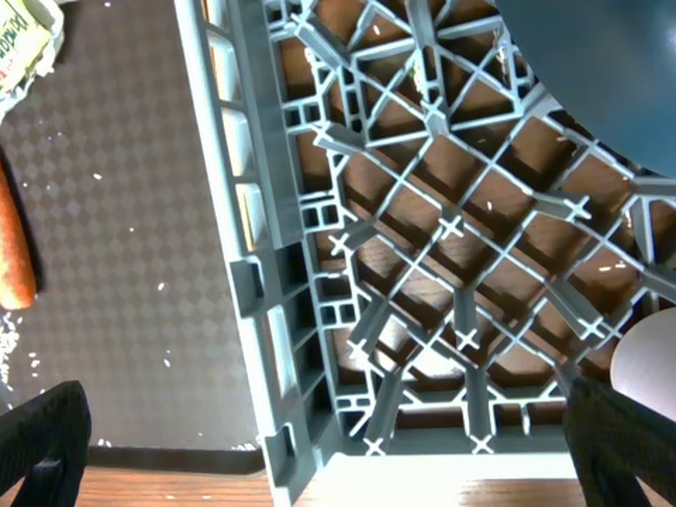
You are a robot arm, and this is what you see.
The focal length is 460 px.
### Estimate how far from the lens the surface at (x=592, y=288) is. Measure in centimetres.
Around 28 cm

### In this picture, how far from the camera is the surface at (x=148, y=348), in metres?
Around 0.37 m

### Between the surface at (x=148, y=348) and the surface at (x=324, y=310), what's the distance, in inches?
Around 6 in

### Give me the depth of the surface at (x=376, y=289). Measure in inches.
Around 12 in

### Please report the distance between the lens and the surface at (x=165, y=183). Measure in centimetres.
Around 34 cm

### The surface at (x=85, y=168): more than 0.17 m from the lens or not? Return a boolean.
True

